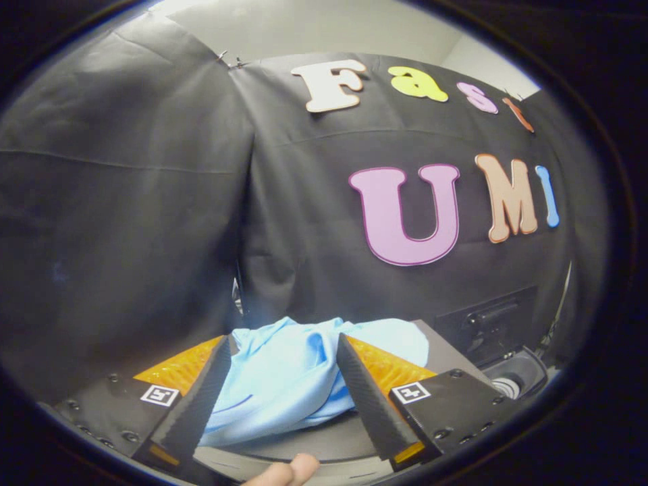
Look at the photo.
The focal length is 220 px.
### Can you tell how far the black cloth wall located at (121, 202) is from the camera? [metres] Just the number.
0.215

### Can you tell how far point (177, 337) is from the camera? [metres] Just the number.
0.291

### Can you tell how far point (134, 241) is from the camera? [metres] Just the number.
0.234

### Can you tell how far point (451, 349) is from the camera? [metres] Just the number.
0.241

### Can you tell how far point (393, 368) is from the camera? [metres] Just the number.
0.096

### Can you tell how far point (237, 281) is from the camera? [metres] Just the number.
0.494

